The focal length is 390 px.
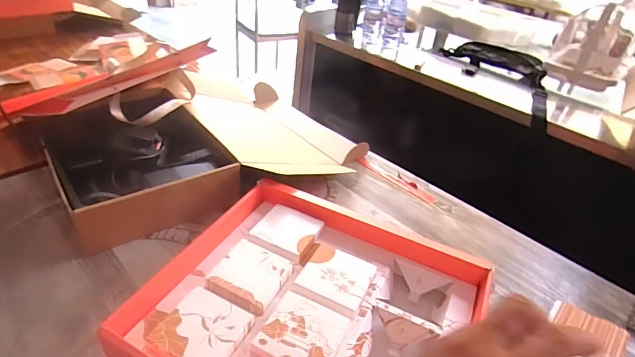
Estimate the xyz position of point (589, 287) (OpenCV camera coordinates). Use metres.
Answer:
(0.424, 0.170, 0.631)

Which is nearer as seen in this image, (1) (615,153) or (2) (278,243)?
(2) (278,243)

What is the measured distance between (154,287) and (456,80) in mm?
983

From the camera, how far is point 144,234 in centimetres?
61.4

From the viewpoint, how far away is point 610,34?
119.2cm

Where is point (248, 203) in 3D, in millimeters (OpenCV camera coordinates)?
(-113, 41, 634)

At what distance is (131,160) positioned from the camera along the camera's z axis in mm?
682

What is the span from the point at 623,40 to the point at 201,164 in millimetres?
1255

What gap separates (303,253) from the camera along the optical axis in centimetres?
56.1

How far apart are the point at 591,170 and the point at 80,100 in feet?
3.976

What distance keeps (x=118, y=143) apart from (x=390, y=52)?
3.001ft

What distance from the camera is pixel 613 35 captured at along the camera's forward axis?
3.867 ft

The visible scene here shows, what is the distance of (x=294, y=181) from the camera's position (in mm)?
787

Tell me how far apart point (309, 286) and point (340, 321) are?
0.205 ft

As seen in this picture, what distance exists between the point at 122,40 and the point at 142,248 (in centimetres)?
93.3

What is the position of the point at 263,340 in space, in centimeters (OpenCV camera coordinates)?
(-6.0, 18.0, 43.7)

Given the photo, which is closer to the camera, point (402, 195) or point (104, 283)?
point (104, 283)

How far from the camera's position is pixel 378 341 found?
19.48 inches

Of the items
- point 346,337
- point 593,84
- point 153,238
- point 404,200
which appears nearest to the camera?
point 346,337

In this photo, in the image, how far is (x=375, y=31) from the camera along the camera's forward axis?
132.8 cm

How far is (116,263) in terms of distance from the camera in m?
0.569

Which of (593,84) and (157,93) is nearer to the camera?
(157,93)

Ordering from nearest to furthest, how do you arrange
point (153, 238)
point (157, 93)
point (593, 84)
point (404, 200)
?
point (153, 238) → point (404, 200) → point (157, 93) → point (593, 84)
